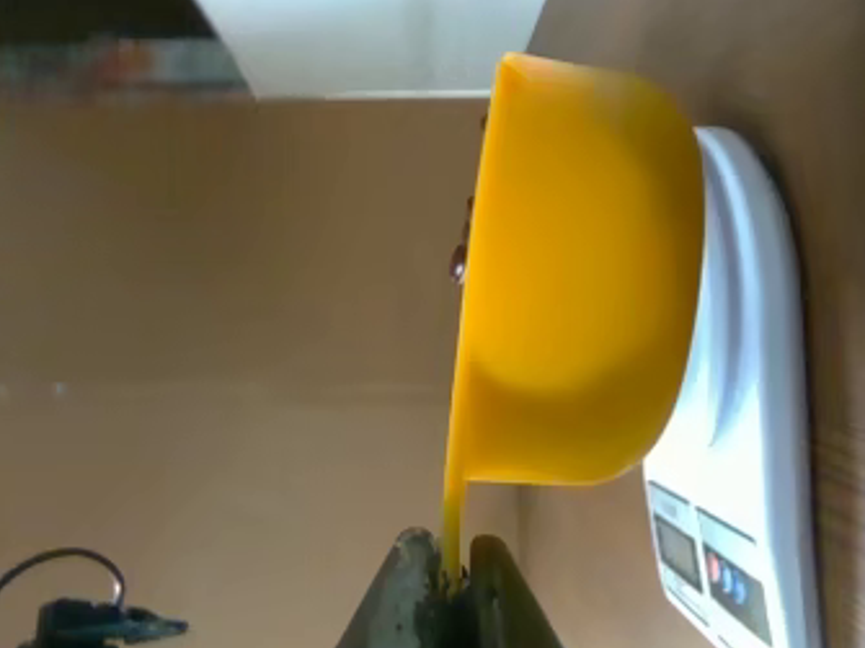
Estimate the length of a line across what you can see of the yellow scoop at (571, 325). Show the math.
Real span ≈ 3.0 cm
Edge pixels: (463, 314), (689, 337)
Apparent span = sqrt((689 - 463)^2 + (337 - 314)^2) = 227 px
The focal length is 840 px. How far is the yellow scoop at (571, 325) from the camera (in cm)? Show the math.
Depth = focal length * real span / apparent span = 840 * 3.0 / 227 = 11.1 cm
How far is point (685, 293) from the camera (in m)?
0.108
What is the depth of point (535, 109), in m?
0.107
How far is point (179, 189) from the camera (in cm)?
118.5
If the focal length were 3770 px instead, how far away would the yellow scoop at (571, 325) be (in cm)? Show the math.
Depth = focal length * real span / apparent span = 3770 * 3.0 / 227 = 49.8 cm
